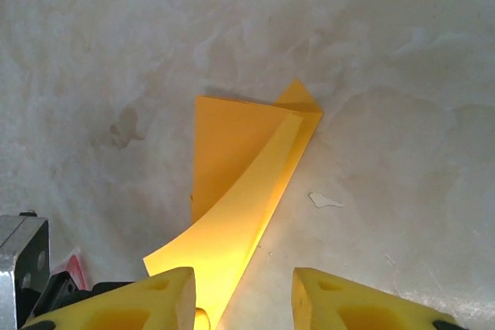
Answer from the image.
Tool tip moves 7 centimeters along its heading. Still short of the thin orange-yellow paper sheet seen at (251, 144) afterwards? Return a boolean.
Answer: True
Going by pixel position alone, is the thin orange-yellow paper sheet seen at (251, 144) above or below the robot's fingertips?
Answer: Above
